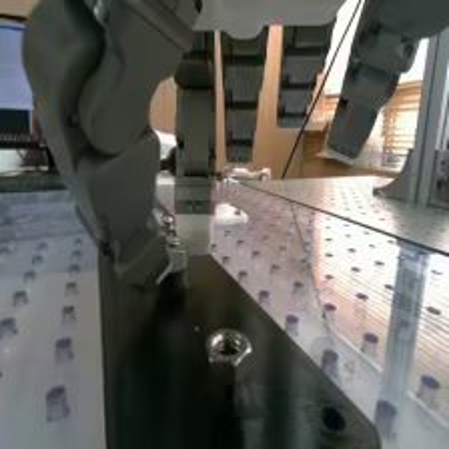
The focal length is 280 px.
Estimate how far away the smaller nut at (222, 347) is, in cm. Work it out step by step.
Physical span ≈ 1.3 cm
Opposite edges: (207, 347), (251, 347)
Span in the image = 251 - 207 = 44 px
Distance from the camera = focal length × physical span / span in the image = 280 × 1.3 / 44 = 8.3 cm
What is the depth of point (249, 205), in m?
0.353
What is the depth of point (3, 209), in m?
0.306
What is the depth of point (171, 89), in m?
2.566
